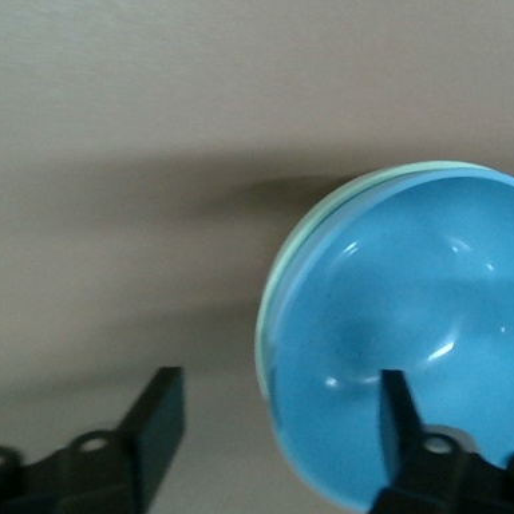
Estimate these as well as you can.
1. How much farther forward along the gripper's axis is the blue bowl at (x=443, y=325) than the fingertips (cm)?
7.8 cm
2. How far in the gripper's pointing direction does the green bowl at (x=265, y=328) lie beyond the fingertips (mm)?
23 mm
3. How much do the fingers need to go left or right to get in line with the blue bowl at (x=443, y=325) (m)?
right 0.071 m
